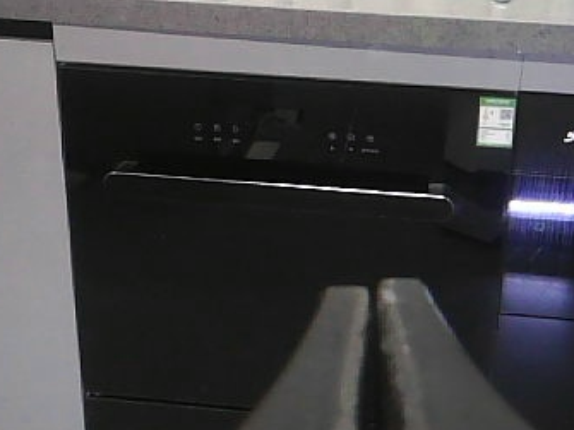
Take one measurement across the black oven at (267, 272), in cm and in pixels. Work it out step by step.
Actual size ≈ 57.4 cm
Edge pixels: (74, 260), (499, 288)
Size in pixels = √((499 − 74)² + (288 − 260)²) = 426 px
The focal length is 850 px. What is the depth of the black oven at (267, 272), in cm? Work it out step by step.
Depth = focal length × actual size / size in pixels = 850 × 57.4 / 426 = 114.5 cm
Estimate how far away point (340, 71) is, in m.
1.051
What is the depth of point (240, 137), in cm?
109.2
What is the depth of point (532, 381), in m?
1.172
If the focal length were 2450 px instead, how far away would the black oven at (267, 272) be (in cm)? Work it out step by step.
Depth = focal length × actual size / size in pixels = 2450 × 57.4 / 426 = 330.1 cm
